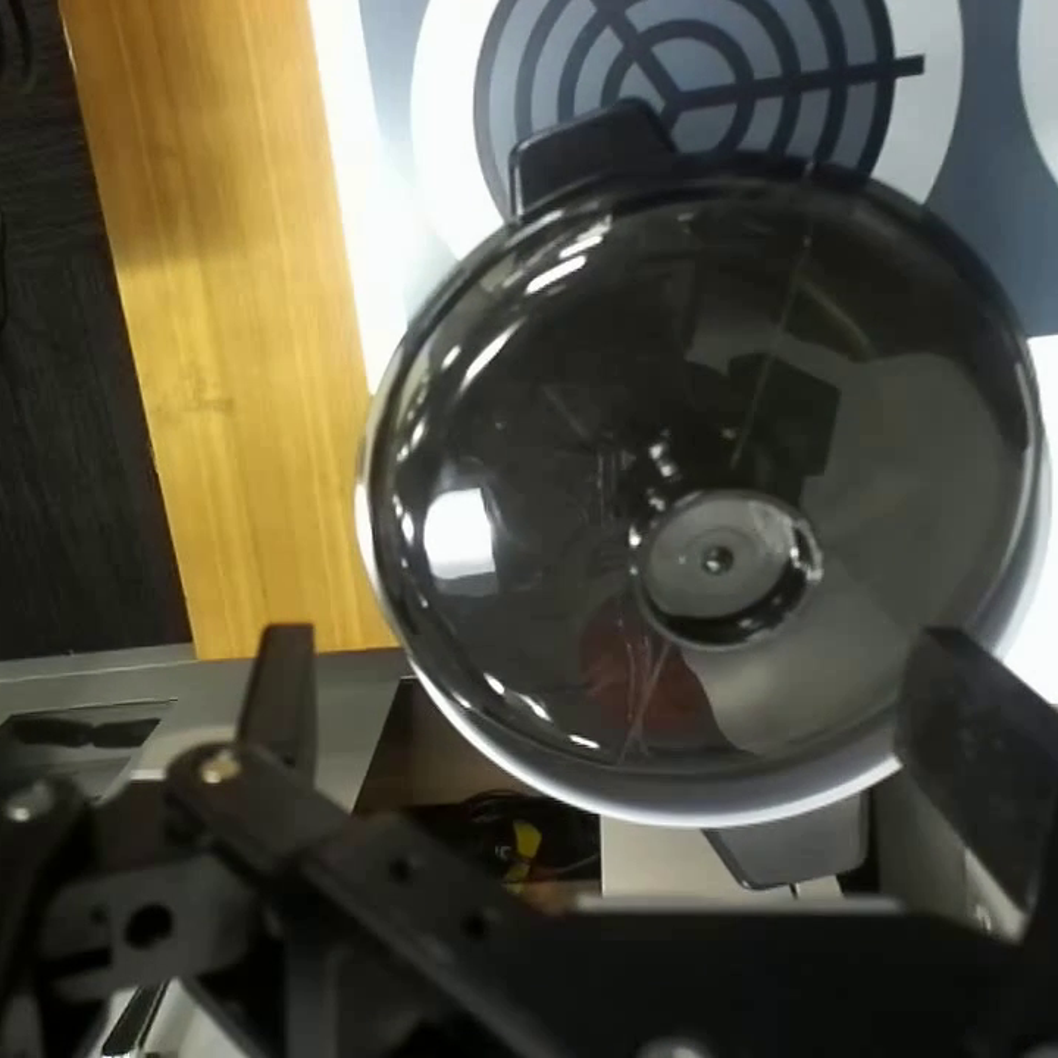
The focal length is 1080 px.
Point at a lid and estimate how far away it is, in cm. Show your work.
Pixel: (703, 457)
Opposite edges: (370, 551), (1036, 418)
Apparent size = sqrt((1036 - 370)^2 + (551 - 418)^2) = 679 px
True size ≈ 11.0 cm
Distance = focal length * true size / apparent size = 1080 * 11.0 / 679 = 17.5 cm
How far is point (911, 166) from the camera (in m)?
0.230
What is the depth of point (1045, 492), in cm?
17.5
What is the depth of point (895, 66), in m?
0.225
